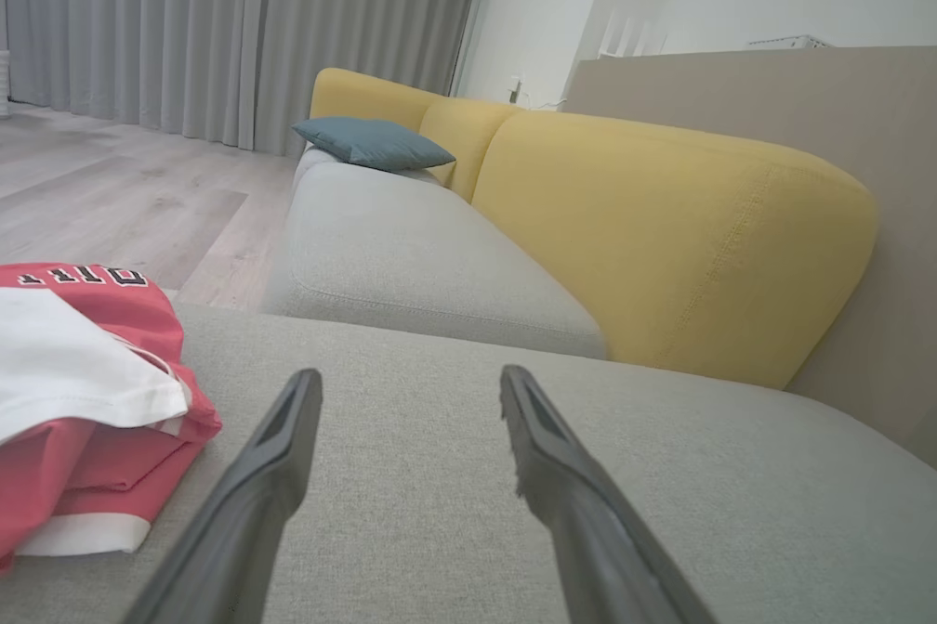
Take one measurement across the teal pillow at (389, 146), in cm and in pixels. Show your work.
Actual size ~ 65.5 cm
Edges: (293, 125), (454, 161)
Size in the image = sqrt((454 - 293)**2 + (161 - 125)**2) = 165 px
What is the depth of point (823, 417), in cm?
57.0
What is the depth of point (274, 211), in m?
2.157
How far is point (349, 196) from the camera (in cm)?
107.9
